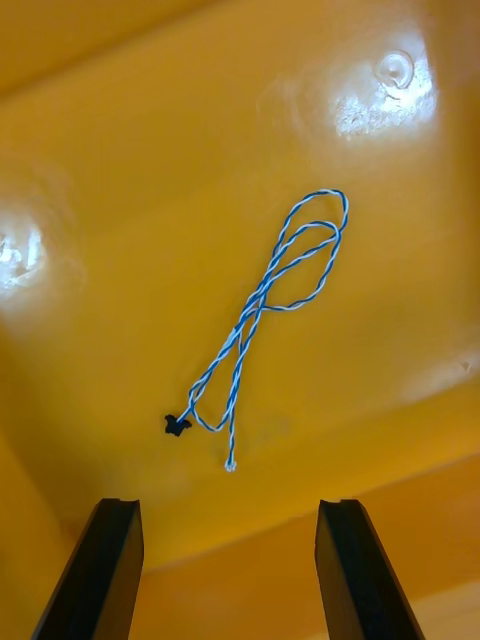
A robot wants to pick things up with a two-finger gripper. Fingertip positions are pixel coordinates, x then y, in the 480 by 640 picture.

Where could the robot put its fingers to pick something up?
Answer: [[151, 363], [277, 394]]

